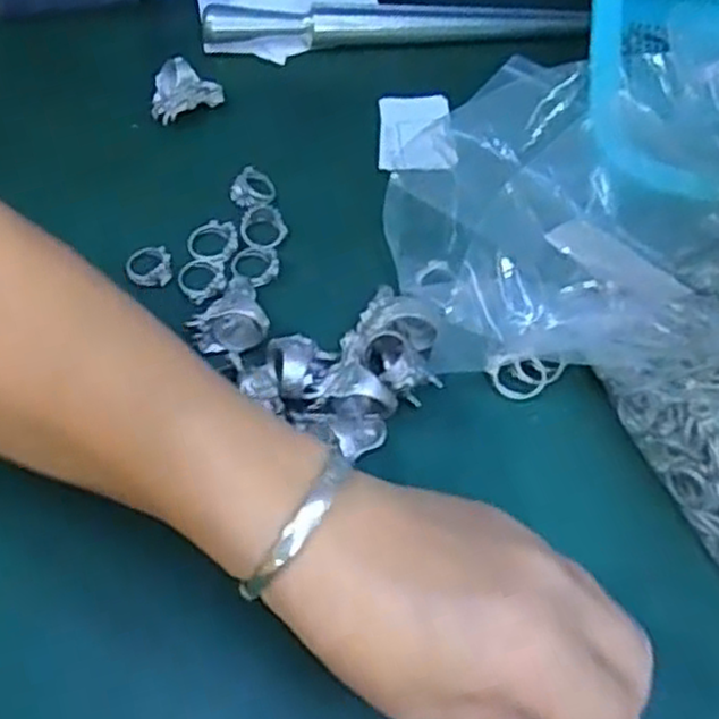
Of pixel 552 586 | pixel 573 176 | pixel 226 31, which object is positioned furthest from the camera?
pixel 226 31

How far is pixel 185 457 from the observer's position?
0.861 ft

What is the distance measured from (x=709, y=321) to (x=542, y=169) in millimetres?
88

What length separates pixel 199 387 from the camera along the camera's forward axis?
0.912ft

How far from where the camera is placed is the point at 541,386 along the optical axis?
1.277 feet

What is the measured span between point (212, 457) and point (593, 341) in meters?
0.179

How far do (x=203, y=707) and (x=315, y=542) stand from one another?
0.307 feet

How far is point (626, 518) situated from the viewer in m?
0.379

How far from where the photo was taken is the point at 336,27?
473mm

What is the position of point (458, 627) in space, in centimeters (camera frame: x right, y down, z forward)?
(2.4, 7.4, 24.9)

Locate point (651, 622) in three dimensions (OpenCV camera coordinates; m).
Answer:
(0.105, 0.099, 0.358)

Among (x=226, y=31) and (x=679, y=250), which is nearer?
(x=679, y=250)

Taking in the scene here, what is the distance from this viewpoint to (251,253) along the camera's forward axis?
0.399 m

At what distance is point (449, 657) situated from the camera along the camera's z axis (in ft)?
0.820

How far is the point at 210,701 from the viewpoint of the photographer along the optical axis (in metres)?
0.302

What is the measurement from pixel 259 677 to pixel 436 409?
13.6 cm

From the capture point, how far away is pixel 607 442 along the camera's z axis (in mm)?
387

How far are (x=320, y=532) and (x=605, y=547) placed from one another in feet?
0.521

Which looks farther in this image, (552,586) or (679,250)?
(679,250)

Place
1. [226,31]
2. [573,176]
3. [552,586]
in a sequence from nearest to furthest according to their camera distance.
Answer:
[552,586] → [573,176] → [226,31]

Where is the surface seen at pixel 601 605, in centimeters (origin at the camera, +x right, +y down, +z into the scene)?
(6.9, 7.4, 28.0)

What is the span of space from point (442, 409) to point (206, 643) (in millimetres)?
142
